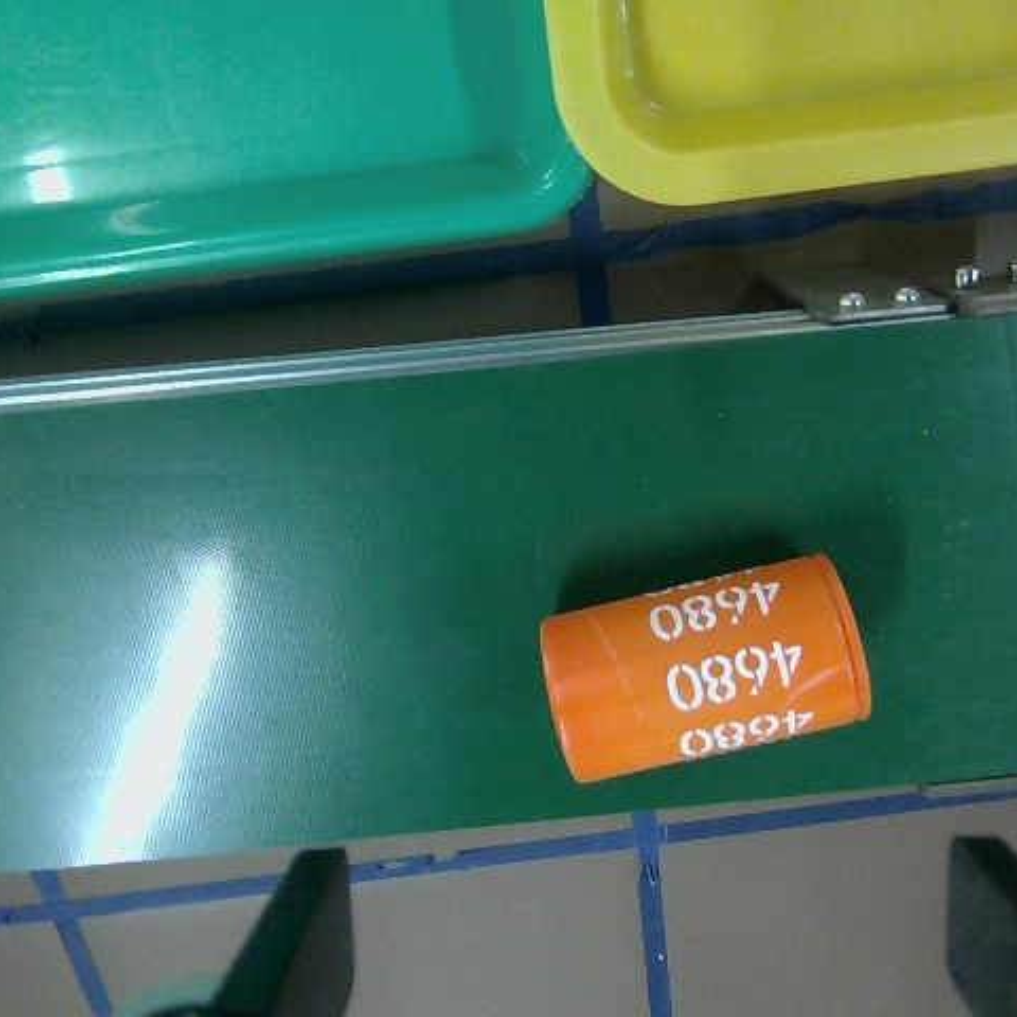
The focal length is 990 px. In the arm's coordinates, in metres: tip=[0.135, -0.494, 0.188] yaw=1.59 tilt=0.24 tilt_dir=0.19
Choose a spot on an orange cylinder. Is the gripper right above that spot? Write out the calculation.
Orange cylinder: pixel (746, 657)
Where the gripper would land: (593, 565)
Error right in the picture ≈ 0.037 m
Error up in the picture ≈ -0.013 m
Picture right, in the arm's axes = (cos(yaw), sin(yaw)) = (cos(1.59), sin(1.59)) = (-0.019, 1.000)
Picture up, in the arm's axes = (-sin(yaw), cos(yaw)) = (-1.000, -0.019)
Move = error right × picture right + error up × picture up = 0.037 × (-0.019, 1.000) + (-0.013) × (-1.000, -0.019) = (0.012, 0.037) m
Target = tip + move = (0.135, -0.494) + (0.012, 0.037) = (0.147, -0.457) m
Distance to move = √(0.012² + 0.037²) = 0.039 m
Lined up (within 0.02 m)? 0.039 ≥ 0.02, so no
